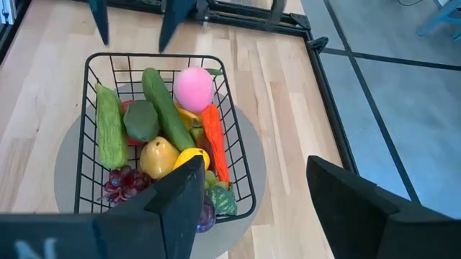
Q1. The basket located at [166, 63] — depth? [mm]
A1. 552 millimetres.

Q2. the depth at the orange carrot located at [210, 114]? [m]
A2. 0.403 metres.

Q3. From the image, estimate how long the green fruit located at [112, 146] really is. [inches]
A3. 4.9 inches.

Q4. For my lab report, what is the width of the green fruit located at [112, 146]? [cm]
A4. 3.8 centimetres.

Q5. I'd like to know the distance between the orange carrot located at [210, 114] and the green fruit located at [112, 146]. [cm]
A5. 16.2 centimetres.

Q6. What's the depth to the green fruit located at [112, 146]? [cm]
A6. 33.5 centimetres.

